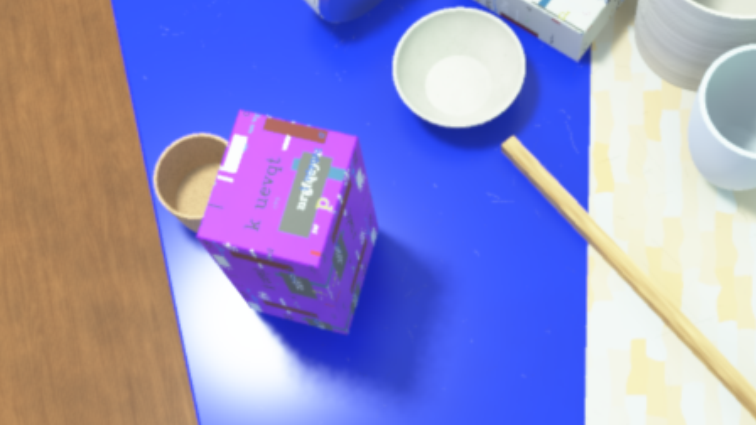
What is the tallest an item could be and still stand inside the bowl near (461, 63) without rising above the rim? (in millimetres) about 28 mm
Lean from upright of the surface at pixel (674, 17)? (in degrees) about 3°
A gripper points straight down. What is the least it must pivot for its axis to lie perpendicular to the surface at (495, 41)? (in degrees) about 58°
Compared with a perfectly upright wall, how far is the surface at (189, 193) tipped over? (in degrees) about 90°
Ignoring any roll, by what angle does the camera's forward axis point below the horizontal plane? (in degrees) about 71°
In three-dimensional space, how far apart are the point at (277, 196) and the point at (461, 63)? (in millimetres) about 226 mm
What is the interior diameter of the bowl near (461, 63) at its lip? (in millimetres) about 79 mm
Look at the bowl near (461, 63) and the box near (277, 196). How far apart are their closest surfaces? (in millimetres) about 68 mm
